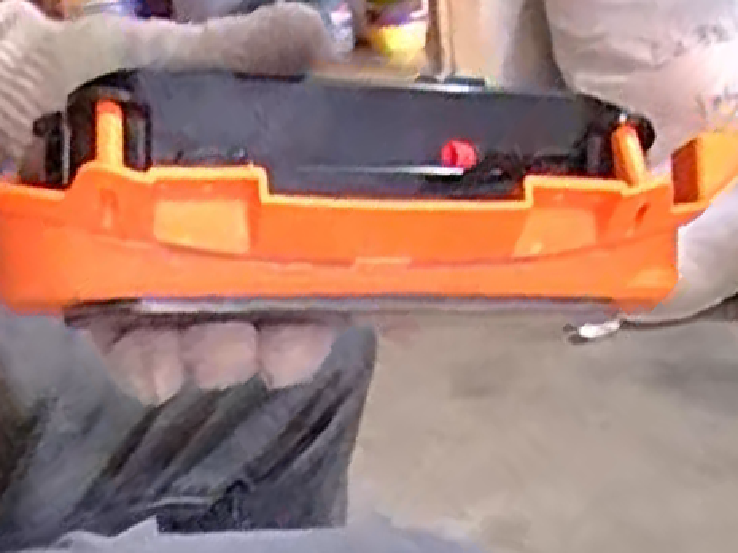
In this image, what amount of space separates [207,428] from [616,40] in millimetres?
1481

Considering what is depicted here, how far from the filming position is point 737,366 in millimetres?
1507

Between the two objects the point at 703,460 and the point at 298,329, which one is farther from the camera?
the point at 703,460

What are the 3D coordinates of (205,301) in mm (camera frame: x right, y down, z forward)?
(-47, 7, 345)

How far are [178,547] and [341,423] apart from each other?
1.009ft

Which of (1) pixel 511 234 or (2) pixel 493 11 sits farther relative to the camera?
(2) pixel 493 11

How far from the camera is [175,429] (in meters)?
0.541

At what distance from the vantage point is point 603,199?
352mm

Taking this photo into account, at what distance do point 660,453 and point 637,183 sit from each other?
108.4cm

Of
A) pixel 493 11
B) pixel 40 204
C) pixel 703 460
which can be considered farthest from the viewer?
pixel 493 11

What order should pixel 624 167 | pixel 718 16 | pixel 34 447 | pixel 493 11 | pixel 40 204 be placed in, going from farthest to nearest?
pixel 493 11
pixel 718 16
pixel 34 447
pixel 624 167
pixel 40 204

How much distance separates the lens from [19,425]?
50.9 centimetres

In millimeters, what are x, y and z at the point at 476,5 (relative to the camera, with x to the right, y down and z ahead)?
(205, -518, 2259)

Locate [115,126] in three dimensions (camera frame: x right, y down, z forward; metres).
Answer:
(-0.069, -0.041, 0.330)

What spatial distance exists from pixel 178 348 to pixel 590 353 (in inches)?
49.86

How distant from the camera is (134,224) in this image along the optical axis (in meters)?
0.333

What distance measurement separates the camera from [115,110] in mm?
331

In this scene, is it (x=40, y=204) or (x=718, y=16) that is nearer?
(x=40, y=204)

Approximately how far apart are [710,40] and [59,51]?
175.7cm

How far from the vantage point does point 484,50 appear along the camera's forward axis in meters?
2.301

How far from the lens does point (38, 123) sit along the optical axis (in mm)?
389

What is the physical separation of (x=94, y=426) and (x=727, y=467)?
94.5cm

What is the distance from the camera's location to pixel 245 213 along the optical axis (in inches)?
13.05
